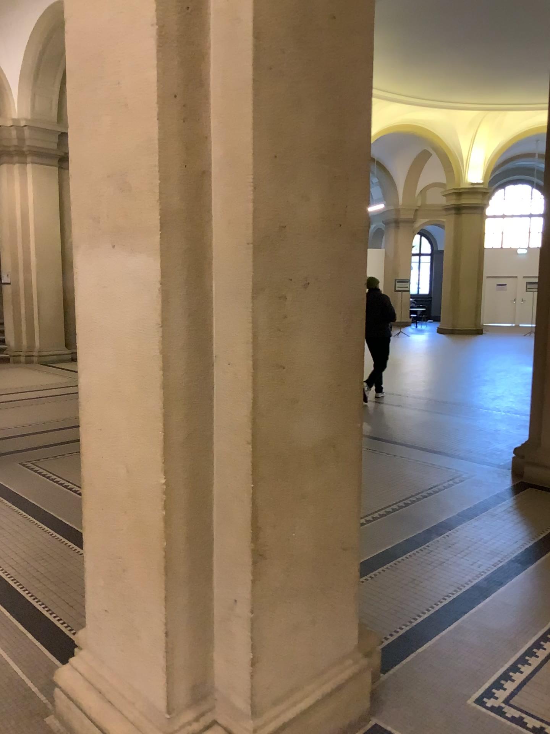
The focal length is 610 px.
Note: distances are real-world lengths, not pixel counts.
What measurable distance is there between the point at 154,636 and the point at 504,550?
2559 mm

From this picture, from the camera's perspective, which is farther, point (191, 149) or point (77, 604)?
point (77, 604)

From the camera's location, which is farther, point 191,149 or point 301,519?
point 301,519

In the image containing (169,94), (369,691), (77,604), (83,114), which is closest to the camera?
(169,94)

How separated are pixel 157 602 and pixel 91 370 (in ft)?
2.51

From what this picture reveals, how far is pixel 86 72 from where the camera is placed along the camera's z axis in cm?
192

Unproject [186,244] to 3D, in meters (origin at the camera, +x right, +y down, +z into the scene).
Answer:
(-0.26, -0.34, 1.80)

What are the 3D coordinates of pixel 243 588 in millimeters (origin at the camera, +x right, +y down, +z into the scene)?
(-93, 703, 1867)

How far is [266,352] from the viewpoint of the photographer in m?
1.80

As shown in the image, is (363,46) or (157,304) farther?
(363,46)

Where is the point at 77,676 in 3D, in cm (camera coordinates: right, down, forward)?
(-71, 115, 220)

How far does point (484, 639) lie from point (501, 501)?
186cm

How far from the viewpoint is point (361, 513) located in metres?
4.27

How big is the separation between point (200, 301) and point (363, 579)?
2179 mm

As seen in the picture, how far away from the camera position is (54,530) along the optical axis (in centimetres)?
392

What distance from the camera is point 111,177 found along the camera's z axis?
1876 millimetres

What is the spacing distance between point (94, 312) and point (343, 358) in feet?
2.70

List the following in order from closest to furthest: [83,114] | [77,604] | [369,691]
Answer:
[83,114], [369,691], [77,604]

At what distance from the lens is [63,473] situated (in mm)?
4891

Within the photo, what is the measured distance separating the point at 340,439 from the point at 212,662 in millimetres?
826

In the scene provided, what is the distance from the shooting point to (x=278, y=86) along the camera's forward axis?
1.73 m

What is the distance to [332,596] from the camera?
83.5 inches

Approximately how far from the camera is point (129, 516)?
6.51ft
